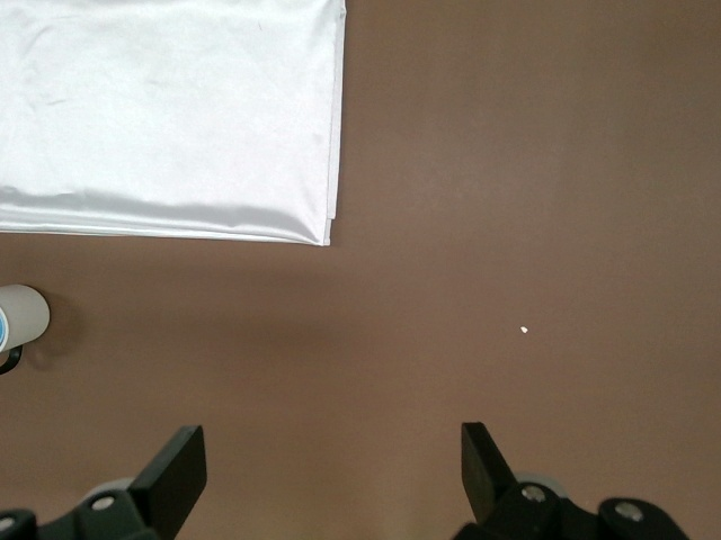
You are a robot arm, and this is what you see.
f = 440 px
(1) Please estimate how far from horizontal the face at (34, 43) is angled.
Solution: 1°.
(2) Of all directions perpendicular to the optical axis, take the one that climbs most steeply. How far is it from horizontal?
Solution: 7°.
